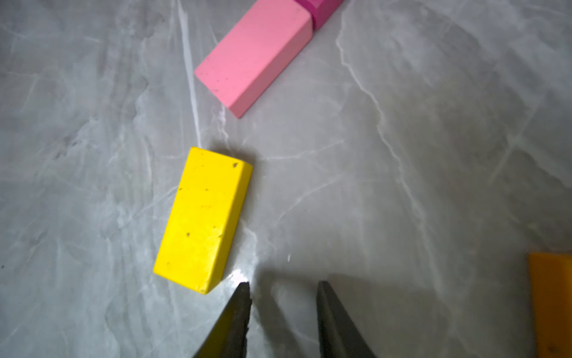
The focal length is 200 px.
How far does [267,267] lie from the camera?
104 mm

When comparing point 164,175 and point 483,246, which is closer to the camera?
point 483,246

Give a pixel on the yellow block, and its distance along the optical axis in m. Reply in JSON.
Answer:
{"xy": [202, 217], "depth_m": 0.096}

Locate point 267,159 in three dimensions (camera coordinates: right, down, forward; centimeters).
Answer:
(-0.9, -1.0, 11.0)

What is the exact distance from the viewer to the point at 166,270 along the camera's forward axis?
0.315 feet

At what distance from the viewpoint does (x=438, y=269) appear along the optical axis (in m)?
0.093

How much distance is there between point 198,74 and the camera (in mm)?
105

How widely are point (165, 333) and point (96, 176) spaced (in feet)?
0.315

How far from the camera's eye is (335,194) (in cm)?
10.3

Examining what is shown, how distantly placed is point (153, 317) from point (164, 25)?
164 mm

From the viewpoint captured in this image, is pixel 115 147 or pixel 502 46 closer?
pixel 502 46

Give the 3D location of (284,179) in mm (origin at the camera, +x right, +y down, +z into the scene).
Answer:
(0, 0, 108)

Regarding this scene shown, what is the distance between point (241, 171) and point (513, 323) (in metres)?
0.135

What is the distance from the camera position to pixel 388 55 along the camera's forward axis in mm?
107

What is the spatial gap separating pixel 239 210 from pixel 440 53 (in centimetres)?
12.8

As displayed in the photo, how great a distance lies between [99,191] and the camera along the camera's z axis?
0.123m

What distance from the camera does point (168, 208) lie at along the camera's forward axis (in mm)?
115
